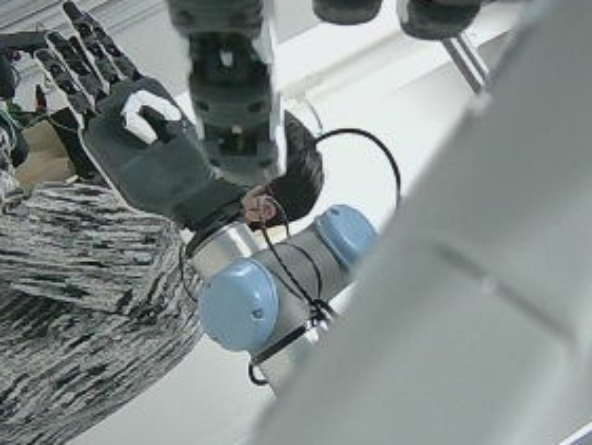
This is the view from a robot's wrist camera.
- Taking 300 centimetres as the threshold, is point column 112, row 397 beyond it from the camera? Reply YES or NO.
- NO.
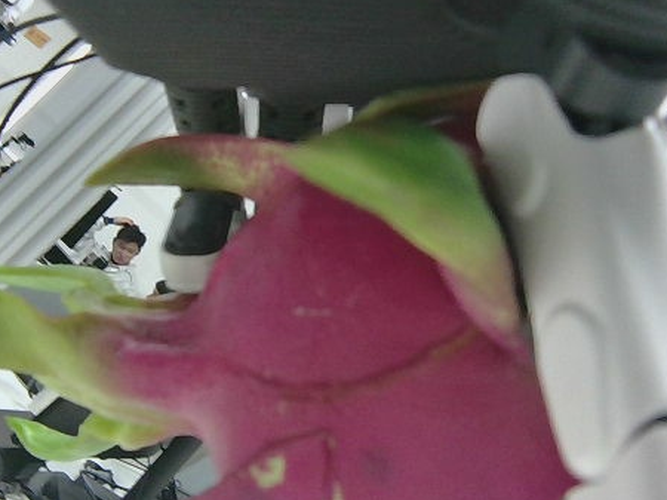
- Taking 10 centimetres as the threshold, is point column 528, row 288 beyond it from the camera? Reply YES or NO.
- NO.
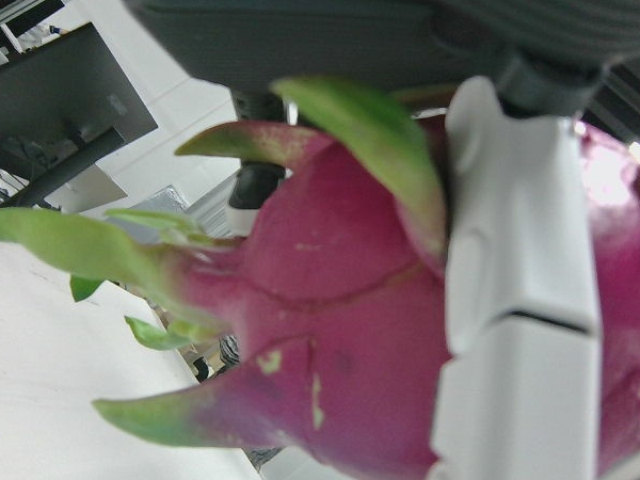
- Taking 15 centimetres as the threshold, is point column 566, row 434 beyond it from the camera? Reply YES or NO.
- NO.
